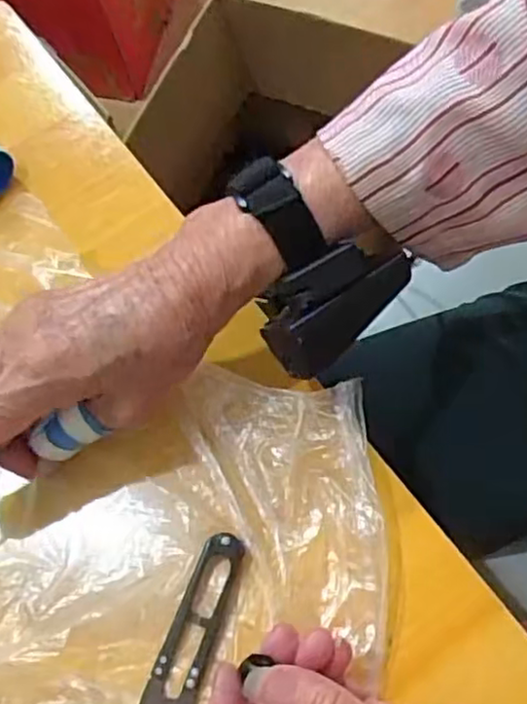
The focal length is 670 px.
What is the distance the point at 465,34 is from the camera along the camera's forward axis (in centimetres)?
28.1

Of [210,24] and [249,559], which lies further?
[210,24]

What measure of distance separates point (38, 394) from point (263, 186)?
0.412 ft

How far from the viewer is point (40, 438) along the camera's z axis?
310mm

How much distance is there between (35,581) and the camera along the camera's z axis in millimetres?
312

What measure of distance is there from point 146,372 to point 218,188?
2.419 ft

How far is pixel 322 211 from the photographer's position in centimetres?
29.2

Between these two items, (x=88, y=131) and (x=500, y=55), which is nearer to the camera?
(x=500, y=55)

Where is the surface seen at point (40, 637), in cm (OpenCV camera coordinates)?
(-10.0, 12.9, 29.7)

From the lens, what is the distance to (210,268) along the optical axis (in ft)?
0.945

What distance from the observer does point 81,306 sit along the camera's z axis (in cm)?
28.9

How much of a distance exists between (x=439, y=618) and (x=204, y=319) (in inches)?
6.68

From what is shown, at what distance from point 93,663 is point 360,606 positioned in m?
0.121

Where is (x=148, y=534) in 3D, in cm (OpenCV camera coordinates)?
(-5.4, 8.7, 31.4)

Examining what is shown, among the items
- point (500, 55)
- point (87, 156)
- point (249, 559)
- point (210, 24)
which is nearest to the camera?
point (500, 55)

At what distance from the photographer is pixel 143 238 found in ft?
1.267

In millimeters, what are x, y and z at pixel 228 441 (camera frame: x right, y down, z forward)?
(-17, 44, 322)

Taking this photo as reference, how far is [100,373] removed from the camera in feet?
0.914

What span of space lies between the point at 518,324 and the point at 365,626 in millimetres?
192

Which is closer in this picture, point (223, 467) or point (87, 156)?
point (223, 467)

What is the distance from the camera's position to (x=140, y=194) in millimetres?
396

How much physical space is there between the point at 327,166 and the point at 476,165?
6.3cm

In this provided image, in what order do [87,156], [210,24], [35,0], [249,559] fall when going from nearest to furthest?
[249,559] → [87,156] → [210,24] → [35,0]
